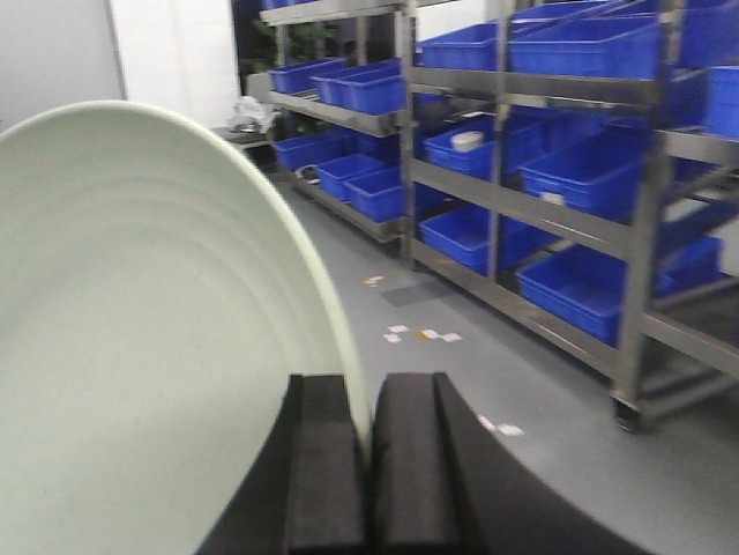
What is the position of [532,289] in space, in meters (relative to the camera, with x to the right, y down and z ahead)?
(0.614, 0.115, 2.127)

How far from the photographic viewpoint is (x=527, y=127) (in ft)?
7.456

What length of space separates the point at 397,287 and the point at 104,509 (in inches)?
102.46

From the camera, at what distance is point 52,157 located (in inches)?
6.92

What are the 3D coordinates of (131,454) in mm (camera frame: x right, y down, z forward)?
(-74, 62, 181)

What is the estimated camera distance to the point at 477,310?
2.474 m

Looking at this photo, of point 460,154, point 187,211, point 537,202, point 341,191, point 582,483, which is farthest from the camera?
point 341,191

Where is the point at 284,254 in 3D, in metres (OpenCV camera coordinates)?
(-0.021, -0.001, 0.142)

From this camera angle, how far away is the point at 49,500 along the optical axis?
0.620ft

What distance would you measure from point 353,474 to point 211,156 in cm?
9.2

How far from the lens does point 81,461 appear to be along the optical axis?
18.4 cm

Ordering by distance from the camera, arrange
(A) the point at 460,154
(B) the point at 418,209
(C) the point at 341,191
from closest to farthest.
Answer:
(A) the point at 460,154, (B) the point at 418,209, (C) the point at 341,191

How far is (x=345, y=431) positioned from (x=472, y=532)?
3.0cm

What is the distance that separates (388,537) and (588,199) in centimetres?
188.4

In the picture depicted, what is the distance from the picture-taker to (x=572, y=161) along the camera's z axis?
2107 mm

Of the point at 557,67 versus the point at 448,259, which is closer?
the point at 557,67

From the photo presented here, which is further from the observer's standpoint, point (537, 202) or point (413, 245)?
point (413, 245)

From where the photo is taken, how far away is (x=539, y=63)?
194.1 cm

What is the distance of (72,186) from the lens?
0.177 m

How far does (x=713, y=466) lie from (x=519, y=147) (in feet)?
4.250

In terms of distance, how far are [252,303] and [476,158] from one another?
229.6 centimetres

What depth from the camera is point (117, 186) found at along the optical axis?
172 mm

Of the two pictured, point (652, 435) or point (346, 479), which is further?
point (652, 435)
